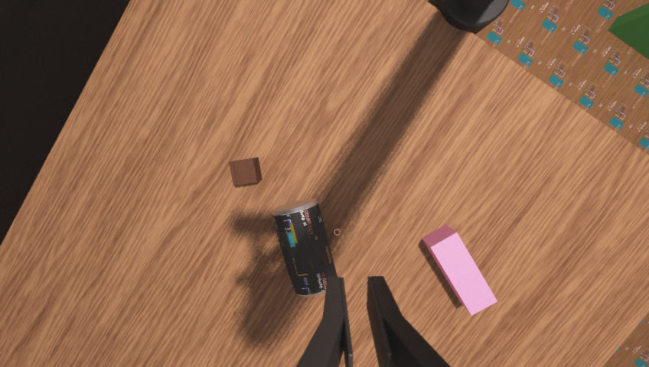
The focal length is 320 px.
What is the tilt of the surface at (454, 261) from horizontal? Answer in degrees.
0
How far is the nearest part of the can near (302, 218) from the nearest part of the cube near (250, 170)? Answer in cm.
4.5
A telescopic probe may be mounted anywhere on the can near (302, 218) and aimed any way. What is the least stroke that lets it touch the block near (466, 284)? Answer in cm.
13.4
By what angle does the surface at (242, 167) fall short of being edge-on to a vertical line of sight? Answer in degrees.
90
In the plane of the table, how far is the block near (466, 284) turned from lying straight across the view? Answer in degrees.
58
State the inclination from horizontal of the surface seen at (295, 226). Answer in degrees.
0
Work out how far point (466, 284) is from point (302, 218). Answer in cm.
24.4
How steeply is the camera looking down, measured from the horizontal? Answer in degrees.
83
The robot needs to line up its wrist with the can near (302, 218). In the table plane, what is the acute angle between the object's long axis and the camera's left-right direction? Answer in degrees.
76
